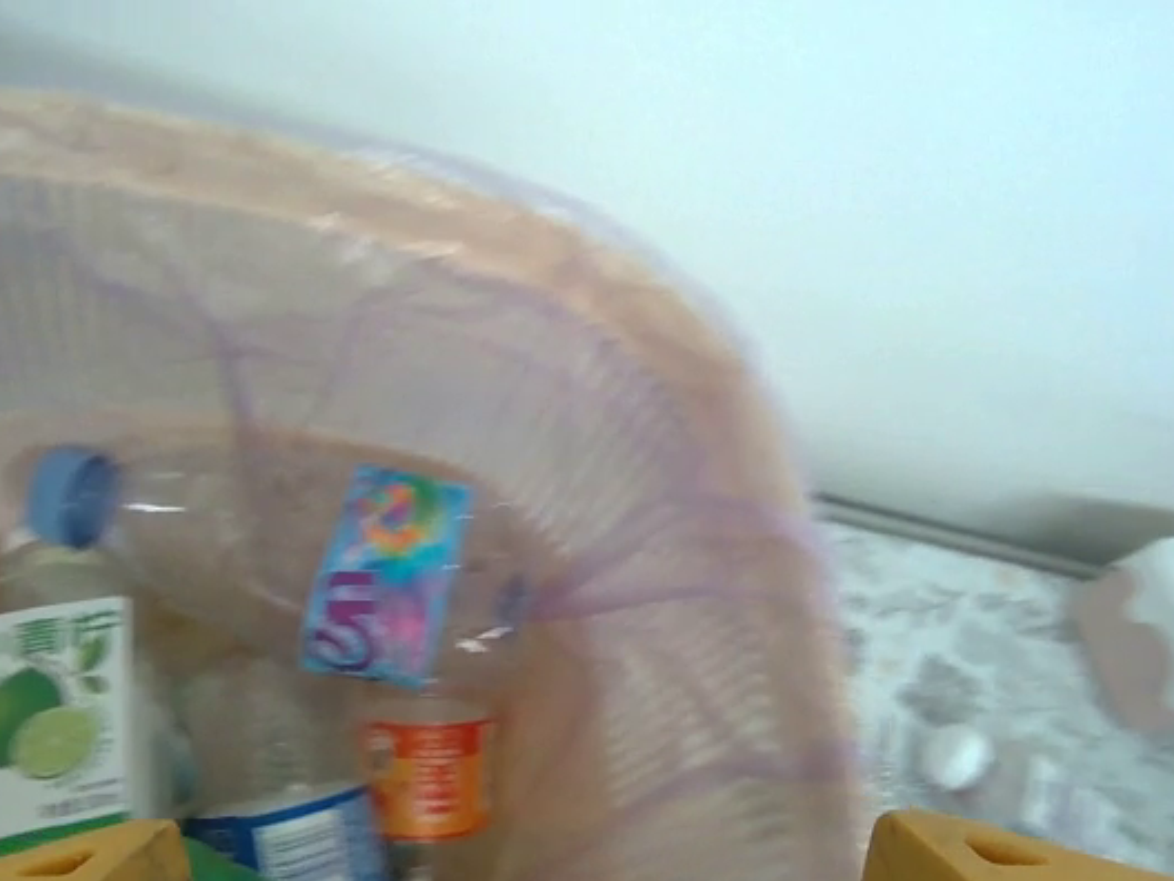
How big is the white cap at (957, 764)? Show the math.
True size ≈ 3.9 cm
Edges: (957, 726), (957, 790)
Apparent size = 790 - 726 = 64 px
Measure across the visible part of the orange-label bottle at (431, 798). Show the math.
True size ≈ 4.0 cm
Edges: (430, 727), (432, 840)
Apparent size = sqrt((432 - 430)^2 + (840 - 727)^2) = 113 px
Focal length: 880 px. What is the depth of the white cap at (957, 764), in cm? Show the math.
Depth = focal length * true size / apparent size = 880 * 3.9 / 64 = 53.6 cm
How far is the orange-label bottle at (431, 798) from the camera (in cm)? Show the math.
Depth = focal length * true size / apparent size = 880 * 4.0 / 113 = 31.2 cm
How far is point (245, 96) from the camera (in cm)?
44.3
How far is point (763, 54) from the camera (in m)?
0.415
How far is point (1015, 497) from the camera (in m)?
0.711
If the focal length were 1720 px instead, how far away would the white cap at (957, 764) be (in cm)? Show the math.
Depth = focal length * true size / apparent size = 1720 * 3.9 / 64 = 104.8 cm
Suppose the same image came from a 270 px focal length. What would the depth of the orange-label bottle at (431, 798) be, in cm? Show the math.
Depth = focal length * true size / apparent size = 270 * 4.0 / 113 = 9.6 cm
